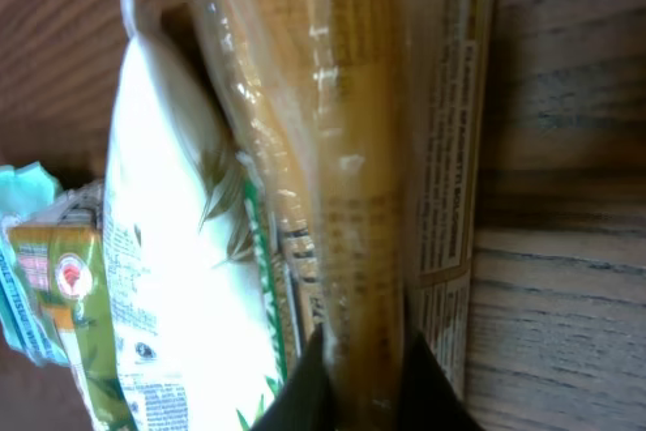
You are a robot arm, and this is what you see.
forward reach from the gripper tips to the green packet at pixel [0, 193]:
9 cm
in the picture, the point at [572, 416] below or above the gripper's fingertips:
below
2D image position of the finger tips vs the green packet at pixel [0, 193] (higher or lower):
lower
